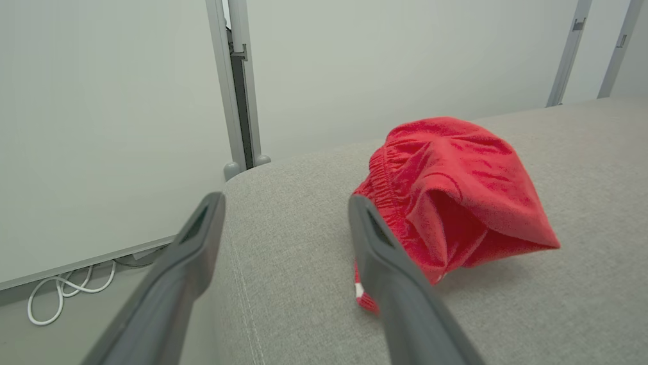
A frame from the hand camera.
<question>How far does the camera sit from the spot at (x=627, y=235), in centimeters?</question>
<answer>Close to 29.6 centimeters.</answer>
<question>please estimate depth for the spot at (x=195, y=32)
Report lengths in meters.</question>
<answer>The camera is 0.579 meters from the spot at (x=195, y=32).</answer>
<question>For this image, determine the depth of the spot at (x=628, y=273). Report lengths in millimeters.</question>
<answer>Approximately 259 millimeters.</answer>
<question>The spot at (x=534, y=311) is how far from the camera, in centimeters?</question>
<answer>The depth is 23.0 centimeters.</answer>
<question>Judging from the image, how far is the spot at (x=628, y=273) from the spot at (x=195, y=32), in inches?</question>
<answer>Around 27.1 inches.</answer>
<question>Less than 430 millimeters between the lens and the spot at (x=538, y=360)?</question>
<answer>Yep.</answer>
